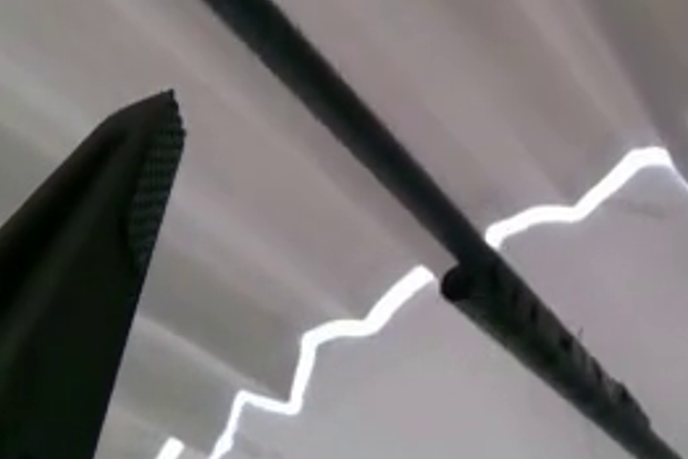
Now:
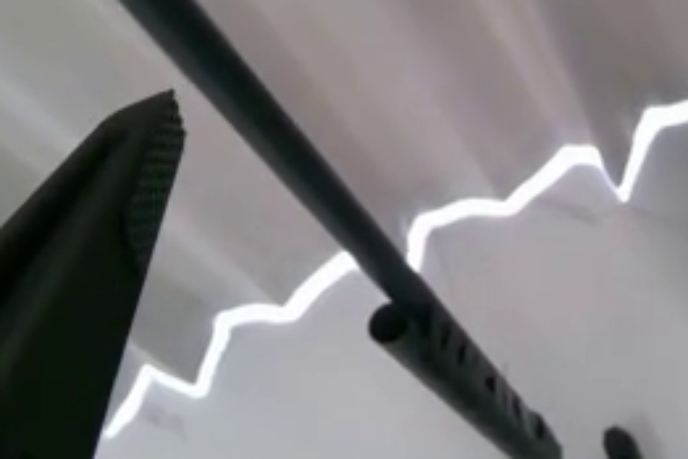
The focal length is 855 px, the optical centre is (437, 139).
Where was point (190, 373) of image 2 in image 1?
[283, 390]
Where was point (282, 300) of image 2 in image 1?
[362, 314]
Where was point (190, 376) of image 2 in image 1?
[283, 392]
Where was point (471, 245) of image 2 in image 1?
[547, 250]
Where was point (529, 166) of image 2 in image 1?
[596, 171]
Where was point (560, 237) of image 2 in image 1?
[634, 235]
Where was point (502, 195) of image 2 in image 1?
[571, 201]
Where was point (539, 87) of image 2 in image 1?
[597, 88]
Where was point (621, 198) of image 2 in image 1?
out of view
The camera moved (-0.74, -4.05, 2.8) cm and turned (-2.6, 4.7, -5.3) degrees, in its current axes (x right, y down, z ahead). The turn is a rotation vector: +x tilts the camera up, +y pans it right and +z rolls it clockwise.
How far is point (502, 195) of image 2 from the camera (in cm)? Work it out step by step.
Match in image 1: (571, 201)
Lens distortion: small
Without the rotation = (571, 201) rotated by (2.6, -4.7, 5.3) degrees = (495, 170)
Shift in y = 170 - 195 = -25 px
Pixels from centre = 170 - 139 = 31 px
Depth = (focal length × move down - pixels from centre × move ahead) / shift = (855 × (-4.05) - 31 × 2.8) / (-25) = (-3462.75 - 86.8) / (-25) = -3549.55 / (-25) = 142.0 cm
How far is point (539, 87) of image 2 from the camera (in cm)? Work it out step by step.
Match in image 1: (597, 88)
Lens distortion: small
Without the rotation = (597, 88) rotated by (2.6, -4.7, 5.3) degrees = (532, 61)
Shift in y = 61 - 87 = -26 px
Pixels from centre = 61 - 139 = -78 px
Depth = (focal length × move down - pixels from centre × move ahead) / shift = (855 × (-4.05) - (-78) × 2.8) / (-26) = (-3462.75 - (-218.4)) / (-26) = -3244.35 / (-26) = 124.8 cm
